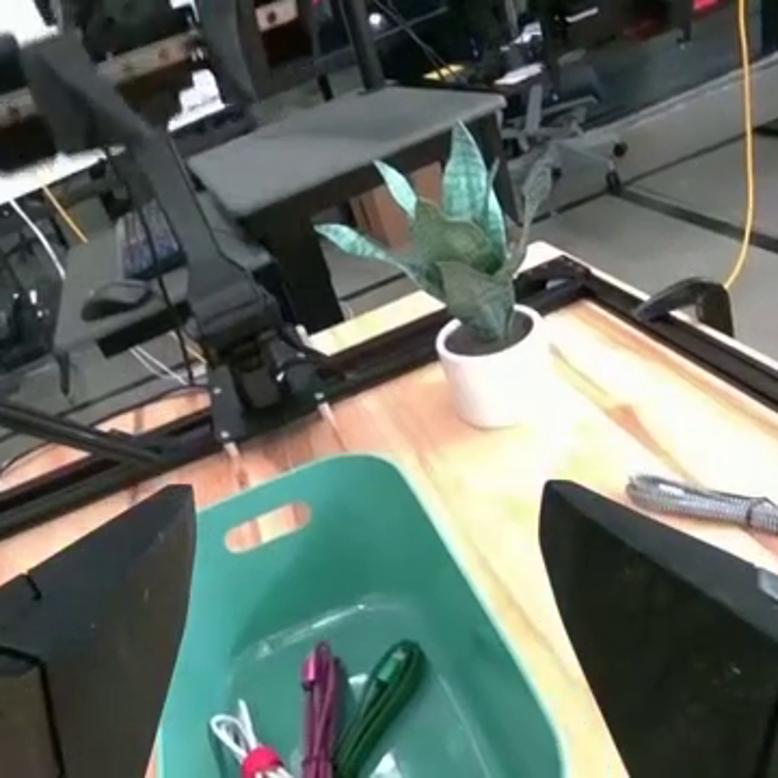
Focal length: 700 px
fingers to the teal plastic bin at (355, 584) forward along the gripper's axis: 31.9 centimeters
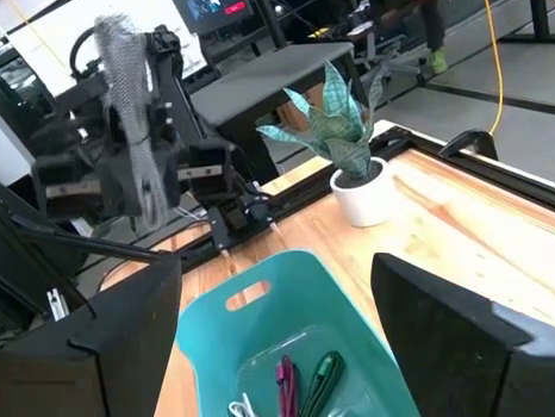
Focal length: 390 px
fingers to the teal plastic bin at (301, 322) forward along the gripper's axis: 31.1 centimeters
